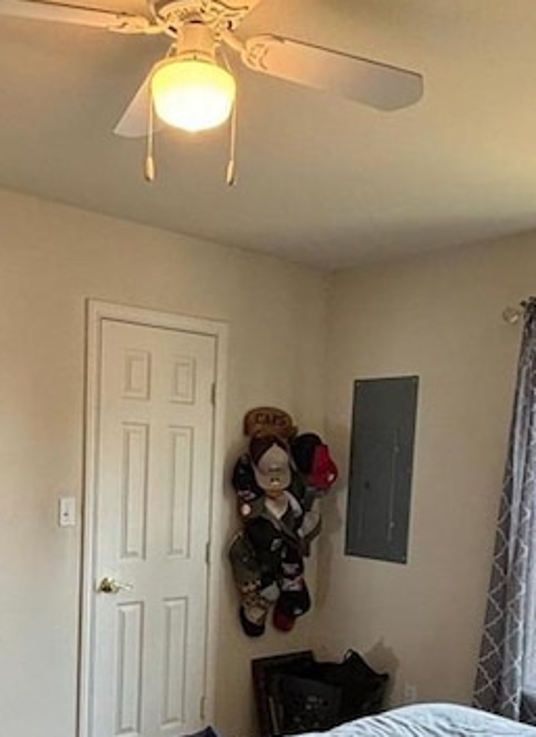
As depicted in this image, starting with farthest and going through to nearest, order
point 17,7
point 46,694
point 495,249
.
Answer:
point 495,249 → point 46,694 → point 17,7

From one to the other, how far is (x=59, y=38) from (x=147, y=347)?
1.68 m

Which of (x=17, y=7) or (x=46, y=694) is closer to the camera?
(x=17, y=7)

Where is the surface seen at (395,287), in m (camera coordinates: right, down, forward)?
(0.59, -0.34, 4.04)

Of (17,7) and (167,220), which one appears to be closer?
(17,7)

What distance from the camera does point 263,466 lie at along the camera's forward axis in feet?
12.7

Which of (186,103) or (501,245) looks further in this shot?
(501,245)

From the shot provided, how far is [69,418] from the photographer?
3307 mm

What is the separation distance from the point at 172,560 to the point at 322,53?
96.2 inches

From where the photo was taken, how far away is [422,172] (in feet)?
9.60

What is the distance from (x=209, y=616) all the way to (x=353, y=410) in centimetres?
124

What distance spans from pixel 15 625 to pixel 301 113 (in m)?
2.11

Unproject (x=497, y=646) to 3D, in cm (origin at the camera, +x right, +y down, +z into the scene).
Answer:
(91, 111, 316)

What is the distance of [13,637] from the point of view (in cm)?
306

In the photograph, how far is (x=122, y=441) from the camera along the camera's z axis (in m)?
3.47

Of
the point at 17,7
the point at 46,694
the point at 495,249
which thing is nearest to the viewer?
the point at 17,7

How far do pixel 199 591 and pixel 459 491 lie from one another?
1.26 metres

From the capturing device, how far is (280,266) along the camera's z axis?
4.14m

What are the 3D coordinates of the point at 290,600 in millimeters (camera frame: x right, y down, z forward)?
(114, 1166, 3943)

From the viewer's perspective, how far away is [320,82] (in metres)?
1.82

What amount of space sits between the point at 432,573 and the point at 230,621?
986 millimetres

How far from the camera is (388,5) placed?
76.8 inches

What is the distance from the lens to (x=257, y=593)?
3830mm
